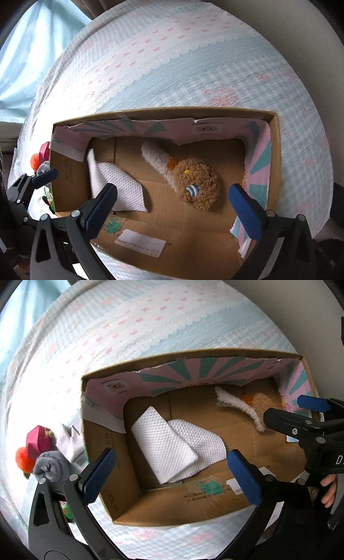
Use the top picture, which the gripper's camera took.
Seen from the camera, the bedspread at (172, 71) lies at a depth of 0.209 metres.
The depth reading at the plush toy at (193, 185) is 0.143 metres.
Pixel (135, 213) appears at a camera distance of 0.203 metres.
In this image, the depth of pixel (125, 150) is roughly 0.215 metres.
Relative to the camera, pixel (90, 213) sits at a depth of 0.067 metres.
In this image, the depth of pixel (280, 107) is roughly 0.159 metres.
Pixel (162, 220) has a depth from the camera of 0.191 metres.
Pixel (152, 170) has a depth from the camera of 0.201 metres.
